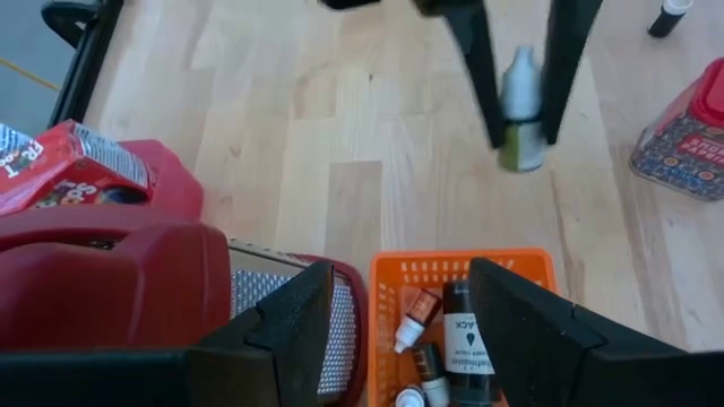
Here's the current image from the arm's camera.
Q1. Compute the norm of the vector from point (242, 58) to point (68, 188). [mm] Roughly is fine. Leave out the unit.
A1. 232

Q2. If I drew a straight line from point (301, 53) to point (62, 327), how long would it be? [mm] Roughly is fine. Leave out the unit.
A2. 372

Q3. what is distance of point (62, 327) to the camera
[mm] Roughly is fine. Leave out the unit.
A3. 74

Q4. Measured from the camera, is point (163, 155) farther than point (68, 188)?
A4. yes

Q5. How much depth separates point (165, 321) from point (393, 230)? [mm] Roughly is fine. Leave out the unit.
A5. 207

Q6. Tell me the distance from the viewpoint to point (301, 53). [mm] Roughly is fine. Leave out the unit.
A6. 393

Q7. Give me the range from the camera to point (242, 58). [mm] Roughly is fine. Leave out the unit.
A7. 408

